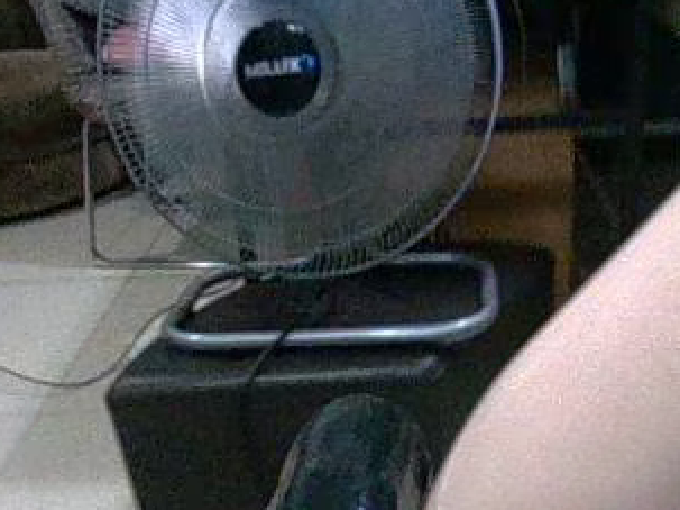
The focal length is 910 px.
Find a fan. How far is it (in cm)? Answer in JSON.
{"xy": [297, 30], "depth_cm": 93.3}
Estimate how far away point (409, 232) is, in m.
1.01
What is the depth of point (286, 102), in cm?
95.1
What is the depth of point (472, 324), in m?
1.03
